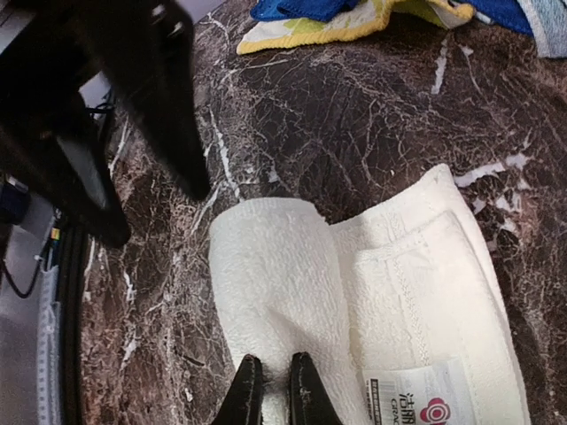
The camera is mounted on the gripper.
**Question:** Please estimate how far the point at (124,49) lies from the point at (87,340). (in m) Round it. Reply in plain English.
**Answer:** Straight-line distance, the point at (124,49) to the point at (87,340): 0.25 m.

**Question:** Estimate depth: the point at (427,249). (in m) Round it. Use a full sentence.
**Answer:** The photo places the point at (427,249) at a depth of 0.10 m.

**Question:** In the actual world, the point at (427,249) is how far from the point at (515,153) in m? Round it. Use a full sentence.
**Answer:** The point at (427,249) and the point at (515,153) are 0.06 m apart.

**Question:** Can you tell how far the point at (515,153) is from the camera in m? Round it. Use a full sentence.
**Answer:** Seen from the camera, the point at (515,153) lies at a depth of 0.10 m.

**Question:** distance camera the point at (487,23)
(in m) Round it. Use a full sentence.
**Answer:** The camera's distance to the point at (487,23) comes out to 0.13 m.

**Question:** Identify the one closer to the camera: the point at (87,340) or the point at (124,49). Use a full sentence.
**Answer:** Weighing the point at (87,340) against the point at (124,49) for camera distance, the nearer is the point at (124,49).

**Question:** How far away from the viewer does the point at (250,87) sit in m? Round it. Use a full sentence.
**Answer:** The camera sees the point at (250,87) at a depth of 0.22 m.

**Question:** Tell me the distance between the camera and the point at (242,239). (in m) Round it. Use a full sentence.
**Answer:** Along the camera's viewing axis, the point at (242,239) is 0.10 m out.

